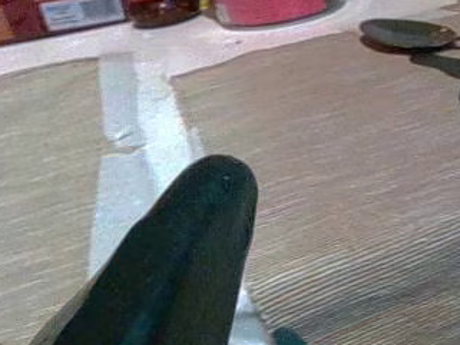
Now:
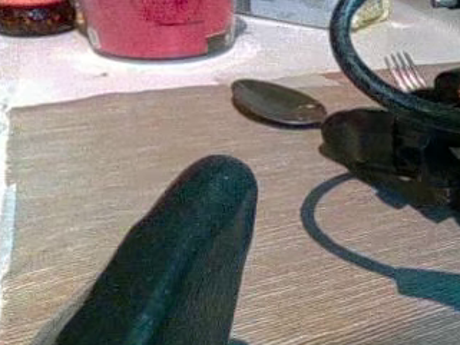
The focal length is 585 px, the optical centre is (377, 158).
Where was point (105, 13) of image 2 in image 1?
out of view
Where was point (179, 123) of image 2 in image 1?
[320, 64]
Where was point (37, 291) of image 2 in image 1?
hidden
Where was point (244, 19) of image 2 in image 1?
out of view
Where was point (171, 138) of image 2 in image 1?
[316, 76]
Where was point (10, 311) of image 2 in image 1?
hidden
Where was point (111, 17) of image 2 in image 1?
out of view
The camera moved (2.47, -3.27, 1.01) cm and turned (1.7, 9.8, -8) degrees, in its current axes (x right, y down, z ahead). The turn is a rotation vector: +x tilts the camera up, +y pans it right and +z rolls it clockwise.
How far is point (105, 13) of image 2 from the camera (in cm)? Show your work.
Same point in image 1: out of view, so can't triangulate
Estimated depth ≈ 38.8 cm
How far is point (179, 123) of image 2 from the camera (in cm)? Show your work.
Same point in image 1: (320, 64)
Lens distortion: small
Corrected for the turn = (320, 64) rotated by (-1.7, -9.8, 8) degrees = (230, 65)
Disparity in y = 65 - 123 = -58 px
Pixels from centre = 65 - 158 = -93 px
Depth = (focal length * move down - pixels from centre * move ahead) / disparity = (585 * (-3.27) - (-93) * 1.01) / (-58) = (-1912.95 - (-93.93)) / (-58) = -1819.02 / (-58) = 31.4 cm
